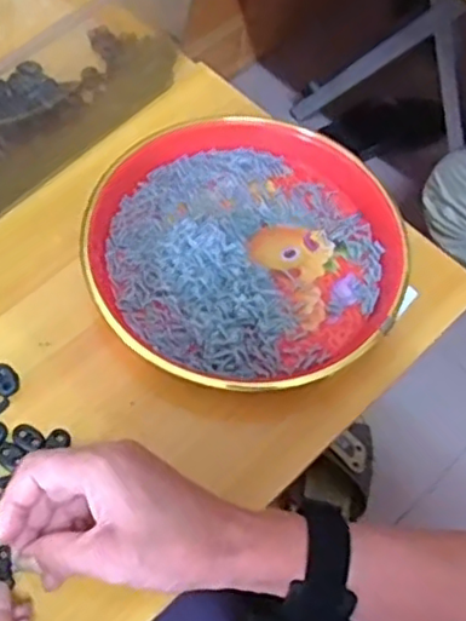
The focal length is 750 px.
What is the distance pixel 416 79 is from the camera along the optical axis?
3.730 feet

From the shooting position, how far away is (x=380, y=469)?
92.8cm

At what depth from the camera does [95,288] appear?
49.1cm

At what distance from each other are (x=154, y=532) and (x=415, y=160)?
1.014 m

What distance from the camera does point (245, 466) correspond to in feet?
1.607

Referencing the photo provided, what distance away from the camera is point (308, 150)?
565mm

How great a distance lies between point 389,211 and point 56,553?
0.325 meters

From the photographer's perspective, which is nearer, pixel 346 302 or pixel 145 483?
pixel 145 483

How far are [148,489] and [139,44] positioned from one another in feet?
1.227

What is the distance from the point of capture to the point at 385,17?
128.9 cm

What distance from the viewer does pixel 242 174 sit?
56.6 centimetres

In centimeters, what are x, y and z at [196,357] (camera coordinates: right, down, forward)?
(-2.4, 3.2, 48.9)

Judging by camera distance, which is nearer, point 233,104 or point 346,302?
point 346,302

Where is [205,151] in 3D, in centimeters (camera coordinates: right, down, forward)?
(-2.2, -11.8, 57.0)

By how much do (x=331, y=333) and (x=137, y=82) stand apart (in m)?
0.251

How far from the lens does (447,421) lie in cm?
94.9

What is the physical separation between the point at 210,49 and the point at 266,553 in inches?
36.50

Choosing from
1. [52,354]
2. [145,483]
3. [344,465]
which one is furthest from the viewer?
[344,465]

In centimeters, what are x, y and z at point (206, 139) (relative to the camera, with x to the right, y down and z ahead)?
(-2.1, -12.7, 56.9)

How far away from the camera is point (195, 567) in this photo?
0.374 m

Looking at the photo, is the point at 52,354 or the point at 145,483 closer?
the point at 145,483

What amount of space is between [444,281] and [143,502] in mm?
282

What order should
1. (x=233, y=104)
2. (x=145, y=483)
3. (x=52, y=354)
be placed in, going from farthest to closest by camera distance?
(x=233, y=104), (x=52, y=354), (x=145, y=483)
